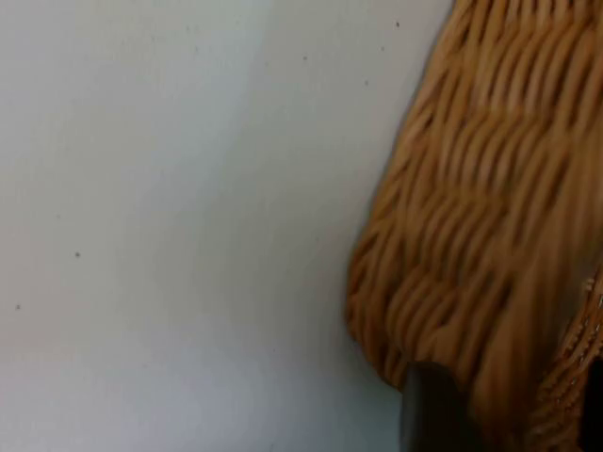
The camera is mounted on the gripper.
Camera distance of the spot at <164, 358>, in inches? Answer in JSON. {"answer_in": 5.1}
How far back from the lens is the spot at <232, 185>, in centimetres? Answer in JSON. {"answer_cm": 13.1}
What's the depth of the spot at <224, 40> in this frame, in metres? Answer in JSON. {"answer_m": 0.121}
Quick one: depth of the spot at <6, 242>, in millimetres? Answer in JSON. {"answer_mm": 101}
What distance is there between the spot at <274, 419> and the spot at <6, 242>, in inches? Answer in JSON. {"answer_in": 3.4}
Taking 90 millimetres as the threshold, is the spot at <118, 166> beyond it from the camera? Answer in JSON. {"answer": true}
